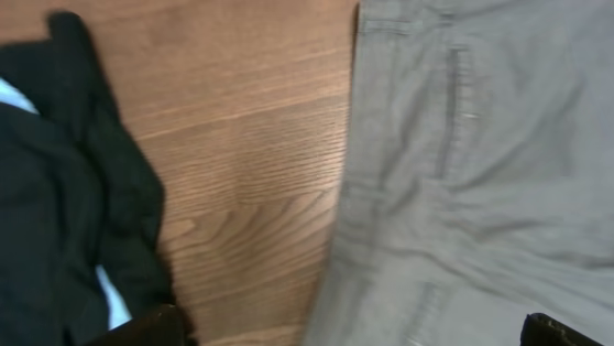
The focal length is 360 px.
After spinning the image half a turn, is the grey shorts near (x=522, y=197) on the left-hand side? yes
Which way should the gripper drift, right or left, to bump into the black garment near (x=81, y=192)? left
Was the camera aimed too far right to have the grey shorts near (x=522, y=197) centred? no
